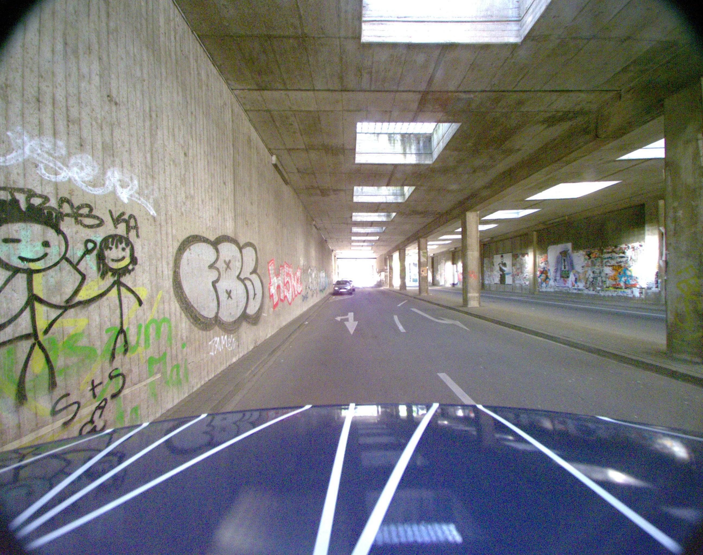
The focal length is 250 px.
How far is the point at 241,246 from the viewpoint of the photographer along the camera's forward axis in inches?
191

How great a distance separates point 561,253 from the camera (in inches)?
613

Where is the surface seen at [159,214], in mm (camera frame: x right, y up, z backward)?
(-2196, 743, -2803)

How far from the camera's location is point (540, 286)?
17407 millimetres

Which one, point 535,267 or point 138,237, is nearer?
point 138,237

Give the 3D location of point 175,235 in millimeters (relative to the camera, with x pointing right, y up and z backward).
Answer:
(-2182, 553, -3039)

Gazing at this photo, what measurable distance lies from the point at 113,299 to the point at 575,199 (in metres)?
15.5

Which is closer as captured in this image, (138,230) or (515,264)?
(138,230)

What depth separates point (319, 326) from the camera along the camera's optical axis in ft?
28.5

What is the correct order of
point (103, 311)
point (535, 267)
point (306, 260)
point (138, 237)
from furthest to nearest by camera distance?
point (535, 267), point (306, 260), point (138, 237), point (103, 311)

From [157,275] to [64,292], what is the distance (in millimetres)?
906

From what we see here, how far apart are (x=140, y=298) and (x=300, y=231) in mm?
8573

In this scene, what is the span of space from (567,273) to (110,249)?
66.1ft

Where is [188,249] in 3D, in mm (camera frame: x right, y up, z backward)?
(-2184, 407, -3278)

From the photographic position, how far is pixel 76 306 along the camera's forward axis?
1939mm

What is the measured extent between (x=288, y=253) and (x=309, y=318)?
298 cm

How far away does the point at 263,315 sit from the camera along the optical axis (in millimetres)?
6039

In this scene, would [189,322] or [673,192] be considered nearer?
[189,322]

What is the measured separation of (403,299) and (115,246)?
1589 cm

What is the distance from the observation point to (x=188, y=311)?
10.7 feet

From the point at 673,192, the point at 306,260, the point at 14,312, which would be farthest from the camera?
the point at 306,260

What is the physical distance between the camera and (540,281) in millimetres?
17413

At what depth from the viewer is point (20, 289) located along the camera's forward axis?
161cm
